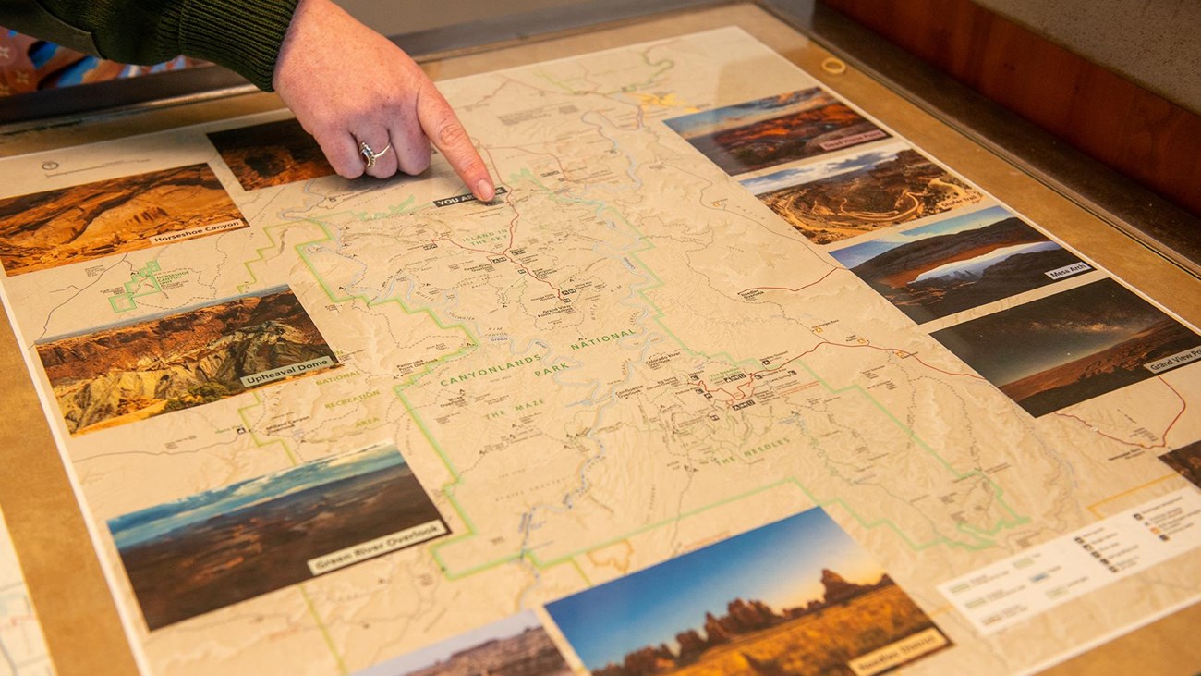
Length of the photograph on map at (272,533) (longest side)? No need to be exact. 14 cm
Please estimate how far the photograph on map at (272,533) lies from the canyon landscape photo at (752,608). No need to be exact. 22 cm
From this vantage point, how far off is the canyon landscape photo at (752,608)? No need to be exact. 79 cm
